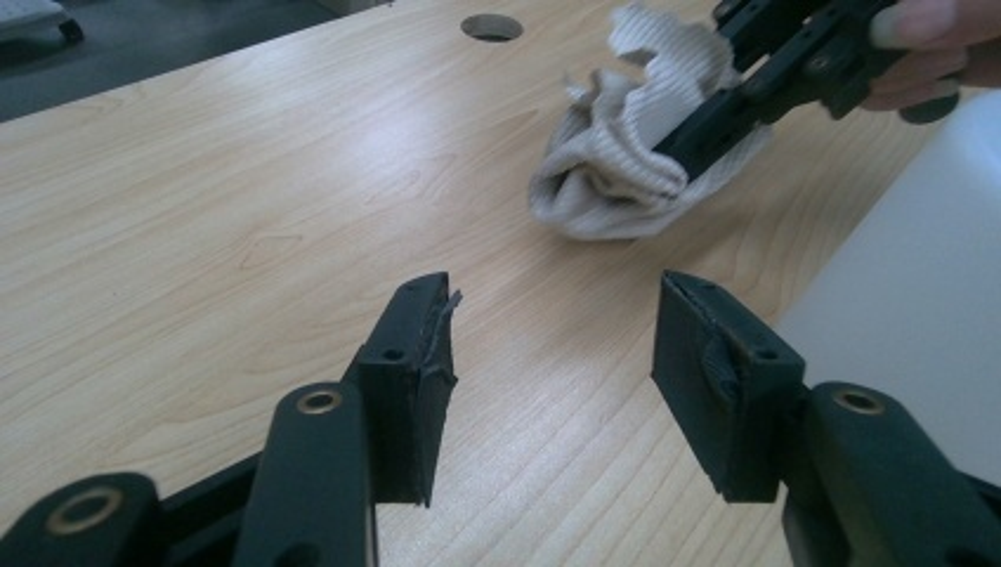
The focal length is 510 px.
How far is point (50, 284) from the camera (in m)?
0.220
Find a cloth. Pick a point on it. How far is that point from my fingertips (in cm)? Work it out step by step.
Where the fingertips would meet: at (544, 317), depth ≈ 11.4 cm
Cloth: at (610, 190), depth ≈ 21.0 cm
Ahead = object depth - fingertip depth = 21.0 - 11.4 = 9.6 cm
Right of the fingertips ≈ 3.5 cm
Down from the fingertips ≈ -4.6 cm
Straight-line distance = √(ahead² + right² + down²) = √(9.6² + 3.5² + (-4.6)²) = 11.2 cm
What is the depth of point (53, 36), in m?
1.432
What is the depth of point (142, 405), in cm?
19.0
